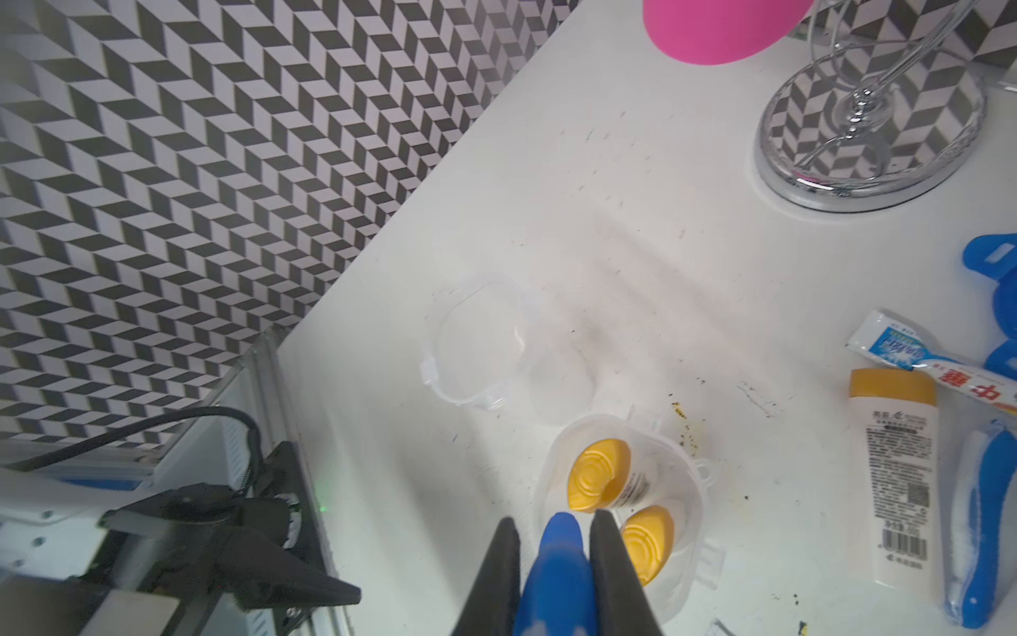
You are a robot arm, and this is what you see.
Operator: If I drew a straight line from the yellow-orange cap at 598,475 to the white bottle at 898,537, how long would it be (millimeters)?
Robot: Estimated: 178 mm.
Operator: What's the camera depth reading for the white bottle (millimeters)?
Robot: It's roughly 198 mm from the lens.
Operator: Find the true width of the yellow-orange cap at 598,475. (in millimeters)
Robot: It's about 27 mm across.
